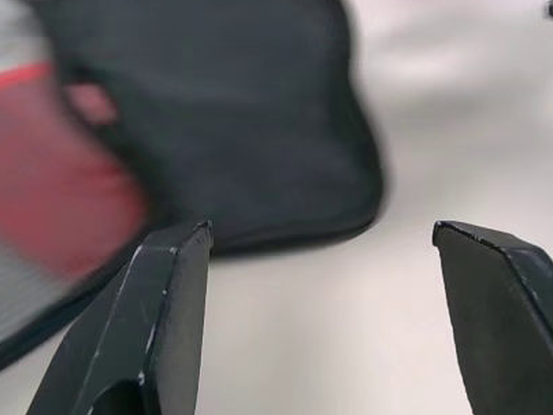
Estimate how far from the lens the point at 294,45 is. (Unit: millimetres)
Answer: Roughly 305 millimetres.
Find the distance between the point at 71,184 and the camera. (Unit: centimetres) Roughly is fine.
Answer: About 22 centimetres.
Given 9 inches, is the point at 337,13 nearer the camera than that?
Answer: No.
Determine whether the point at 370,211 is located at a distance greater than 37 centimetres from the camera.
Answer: No.
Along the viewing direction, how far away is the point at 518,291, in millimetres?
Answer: Roughly 73 millimetres.
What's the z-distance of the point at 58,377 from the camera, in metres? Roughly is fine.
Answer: Depth: 0.06 metres.
